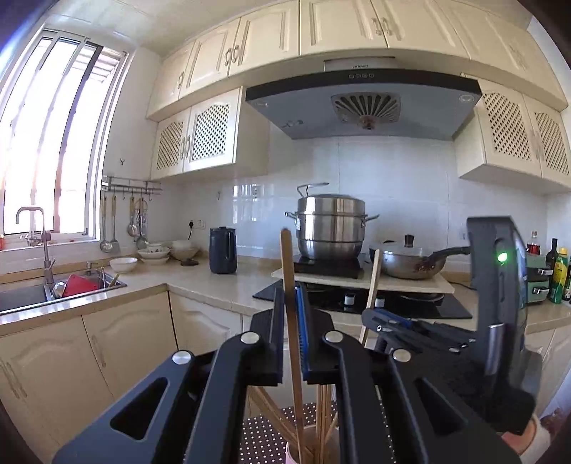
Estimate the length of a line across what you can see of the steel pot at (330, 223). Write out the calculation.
Physical size ≈ 27.7 cm
Edges: (297, 210), (362, 243)
Size in the image = √((362 − 297)² + (243 − 210)²) = 73 px
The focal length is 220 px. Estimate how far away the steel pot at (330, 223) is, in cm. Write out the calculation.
Depth = focal length × physical size ÷ size in the image = 220 × 27.7 ÷ 73 = 83.5 cm
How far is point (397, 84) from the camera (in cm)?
52.3
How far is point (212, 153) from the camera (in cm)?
103.4
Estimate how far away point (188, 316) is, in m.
0.82
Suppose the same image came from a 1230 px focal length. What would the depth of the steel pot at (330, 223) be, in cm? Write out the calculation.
Depth = focal length × physical size ÷ size in the image = 1230 × 27.7 ÷ 73 = 466.7 cm
